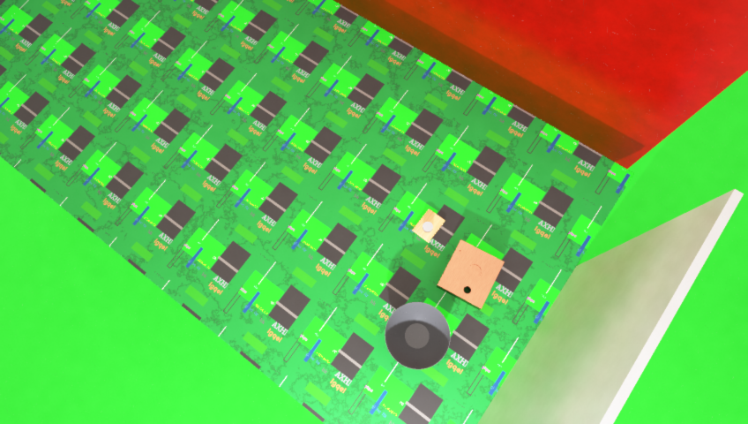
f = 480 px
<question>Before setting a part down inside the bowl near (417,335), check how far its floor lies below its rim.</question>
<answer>7 cm.</answer>
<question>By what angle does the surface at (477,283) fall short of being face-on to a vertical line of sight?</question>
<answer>0 degrees.</answer>
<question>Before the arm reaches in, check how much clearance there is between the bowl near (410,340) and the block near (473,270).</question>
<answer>6 cm.</answer>
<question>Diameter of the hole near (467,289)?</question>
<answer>2 cm.</answer>
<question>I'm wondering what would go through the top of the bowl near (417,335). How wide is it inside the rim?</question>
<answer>14 cm.</answer>
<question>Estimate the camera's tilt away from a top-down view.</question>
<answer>16 degrees.</answer>
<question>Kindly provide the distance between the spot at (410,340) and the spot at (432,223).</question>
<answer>29 cm.</answer>
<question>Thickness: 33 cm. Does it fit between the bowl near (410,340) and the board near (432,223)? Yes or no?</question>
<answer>No.</answer>
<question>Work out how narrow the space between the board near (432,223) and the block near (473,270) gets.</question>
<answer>6 cm.</answer>
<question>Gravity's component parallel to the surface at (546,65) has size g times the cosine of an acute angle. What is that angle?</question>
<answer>0 degrees.</answer>
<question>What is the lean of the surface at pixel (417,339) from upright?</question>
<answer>90 degrees.</answer>
